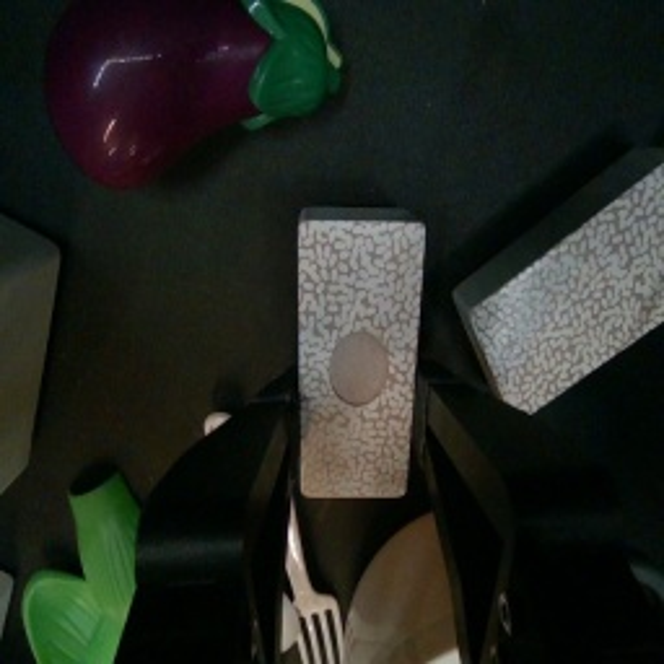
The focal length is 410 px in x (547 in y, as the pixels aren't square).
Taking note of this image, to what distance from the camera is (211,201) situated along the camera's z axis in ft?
0.478

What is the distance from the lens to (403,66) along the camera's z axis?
132 millimetres

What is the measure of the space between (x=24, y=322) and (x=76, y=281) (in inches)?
0.87

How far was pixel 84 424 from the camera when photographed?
0.171 m

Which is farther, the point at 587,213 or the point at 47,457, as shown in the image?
the point at 47,457

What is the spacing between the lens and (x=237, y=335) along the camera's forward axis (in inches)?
6.20

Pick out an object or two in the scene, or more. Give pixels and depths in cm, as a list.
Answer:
- speckled rice block [354,351]: 12.3 cm

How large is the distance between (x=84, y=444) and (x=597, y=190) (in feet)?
0.687

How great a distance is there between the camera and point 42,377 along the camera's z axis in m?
0.166

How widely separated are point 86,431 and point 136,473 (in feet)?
0.080

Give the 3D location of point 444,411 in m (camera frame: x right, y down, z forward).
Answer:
(0.029, 0.015, 0.103)

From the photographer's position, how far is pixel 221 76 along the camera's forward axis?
110 mm

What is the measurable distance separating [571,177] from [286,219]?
98 millimetres

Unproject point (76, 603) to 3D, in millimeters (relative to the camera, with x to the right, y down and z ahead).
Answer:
(-114, 90, 180)

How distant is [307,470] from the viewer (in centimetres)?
13.3

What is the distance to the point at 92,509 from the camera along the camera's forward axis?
0.164 meters

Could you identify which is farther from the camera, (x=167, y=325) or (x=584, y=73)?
(x=167, y=325)

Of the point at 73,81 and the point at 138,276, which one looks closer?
the point at 73,81
